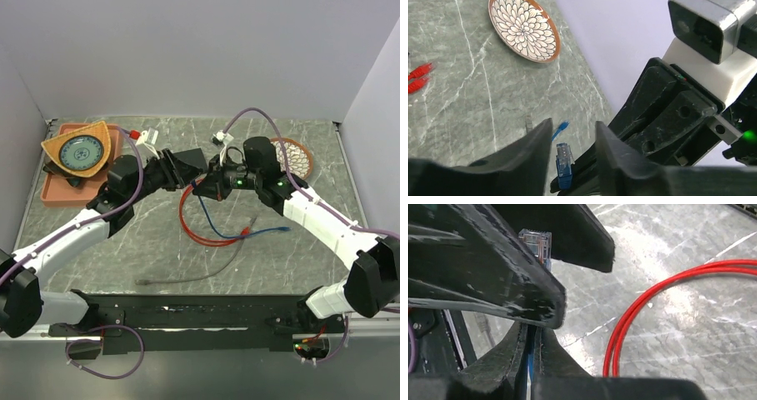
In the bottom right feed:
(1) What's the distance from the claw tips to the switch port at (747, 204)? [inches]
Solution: 11.8 inches
